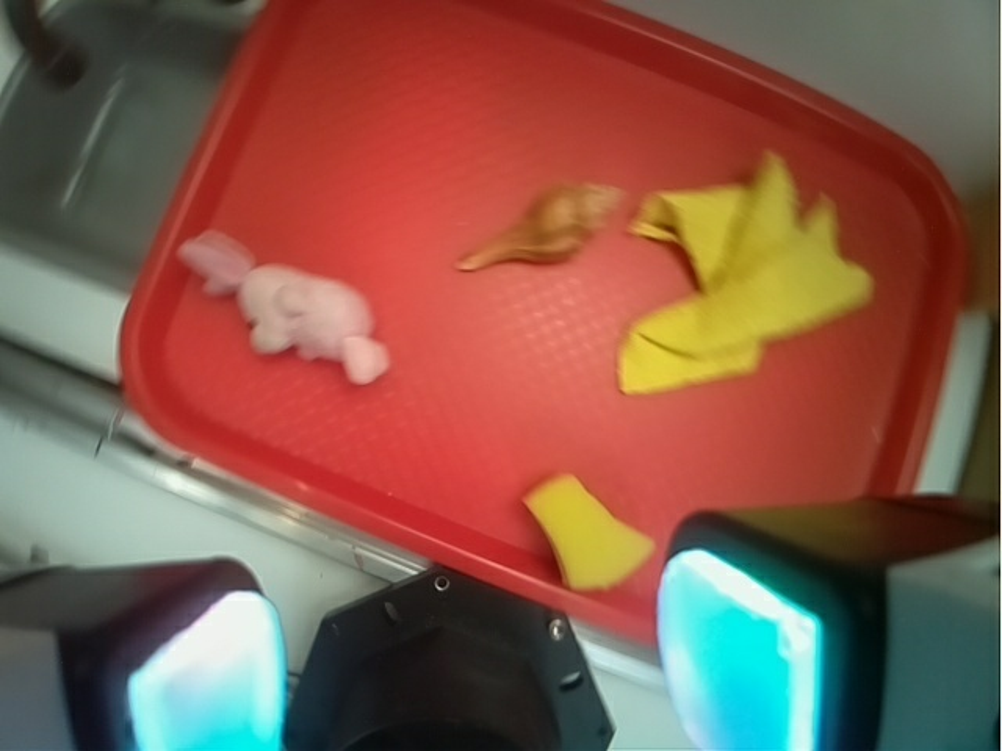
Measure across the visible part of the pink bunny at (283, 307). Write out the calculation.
True size ≈ 4.2 cm
Opposite edges: (265, 353), (299, 270)
Apparent size = √((299 − 265)² + (353 − 270)²) = 90 px
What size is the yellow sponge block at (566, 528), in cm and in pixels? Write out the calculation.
True size ≈ 5.7 cm
Opposite edges: (527, 496), (626, 577)
Apparent size = √((626 − 527)² + (577 − 496)²) = 128 px
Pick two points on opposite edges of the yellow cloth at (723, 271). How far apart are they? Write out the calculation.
True size ≈ 9.4 cm
Opposite edges: (694, 191), (757, 364)
Apparent size = √((757 − 694)² + (364 − 191)²) = 184 px
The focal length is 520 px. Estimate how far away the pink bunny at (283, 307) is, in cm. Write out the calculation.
Distance = focal length × true size / apparent size = 520 × 4.2 / 90 = 24.3 cm
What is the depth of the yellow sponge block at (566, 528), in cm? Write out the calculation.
Distance = focal length × true size / apparent size = 520 × 5.7 / 128 = 23.2 cm
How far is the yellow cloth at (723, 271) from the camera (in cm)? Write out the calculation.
Distance = focal length × true size / apparent size = 520 × 9.4 / 184 = 26.6 cm
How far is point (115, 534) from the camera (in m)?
0.267
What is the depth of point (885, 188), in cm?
26.7
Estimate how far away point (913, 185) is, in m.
0.265
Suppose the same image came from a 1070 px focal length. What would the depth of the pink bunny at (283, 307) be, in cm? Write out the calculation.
Distance = focal length × true size / apparent size = 1070 × 4.2 / 90 = 49.9 cm
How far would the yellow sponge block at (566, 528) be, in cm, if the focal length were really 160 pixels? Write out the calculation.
Distance = focal length × true size / apparent size = 160 × 5.7 / 128 = 7.1 cm
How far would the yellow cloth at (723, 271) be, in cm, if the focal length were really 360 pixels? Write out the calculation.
Distance = focal length × true size / apparent size = 360 × 9.4 / 184 = 18.4 cm
